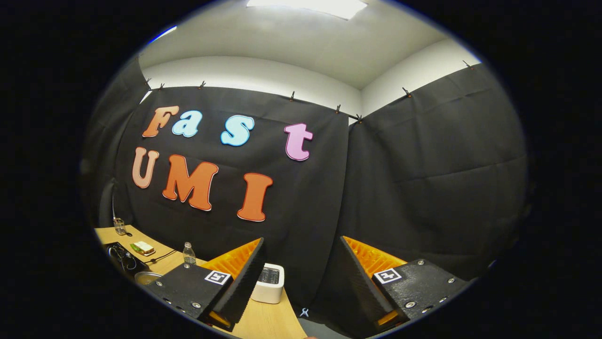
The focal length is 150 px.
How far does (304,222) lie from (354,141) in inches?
23.88

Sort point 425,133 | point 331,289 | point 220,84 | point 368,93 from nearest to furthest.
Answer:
point 425,133 → point 331,289 → point 220,84 → point 368,93

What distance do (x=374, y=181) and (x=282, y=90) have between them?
126.1 cm

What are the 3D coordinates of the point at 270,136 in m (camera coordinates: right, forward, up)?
(-0.138, 0.739, 0.273)

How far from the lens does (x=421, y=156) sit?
460 millimetres

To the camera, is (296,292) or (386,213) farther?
(296,292)

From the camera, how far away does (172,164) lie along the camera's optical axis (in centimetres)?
61.1

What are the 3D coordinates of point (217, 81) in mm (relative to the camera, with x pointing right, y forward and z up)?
(-787, 1048, 1143)

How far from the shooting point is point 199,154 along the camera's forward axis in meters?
0.65

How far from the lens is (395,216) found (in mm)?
537

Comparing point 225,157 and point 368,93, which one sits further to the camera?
point 368,93

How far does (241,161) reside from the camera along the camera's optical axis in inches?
27.90

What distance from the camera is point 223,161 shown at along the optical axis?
2.250 ft

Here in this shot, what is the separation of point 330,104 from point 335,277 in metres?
1.66

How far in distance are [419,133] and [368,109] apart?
1167mm

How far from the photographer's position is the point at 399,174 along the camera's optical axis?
1.838 ft

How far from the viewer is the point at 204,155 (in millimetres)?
658
